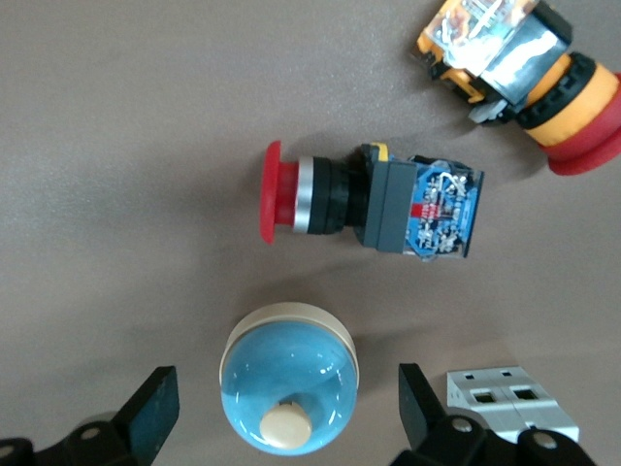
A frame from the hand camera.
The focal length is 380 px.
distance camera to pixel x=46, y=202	16.2 centimetres
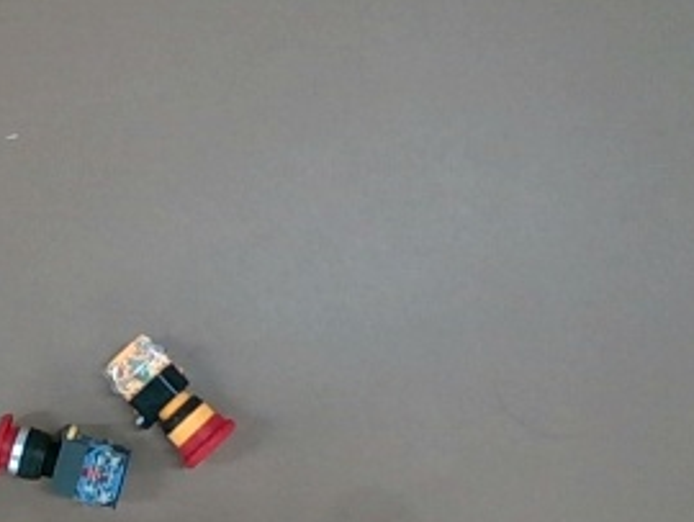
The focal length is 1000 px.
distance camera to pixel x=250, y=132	59.2 centimetres
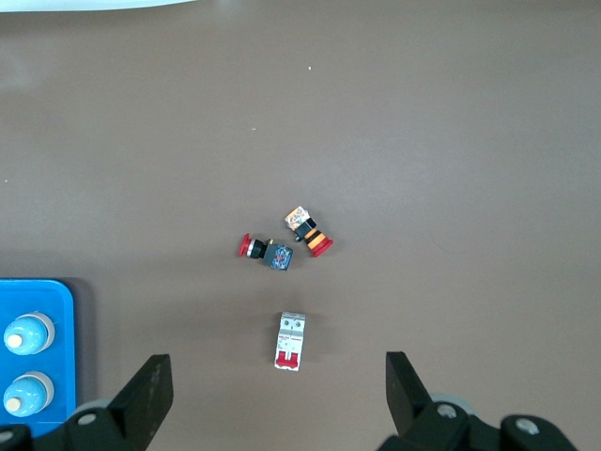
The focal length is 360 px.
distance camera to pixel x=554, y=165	56.0 centimetres
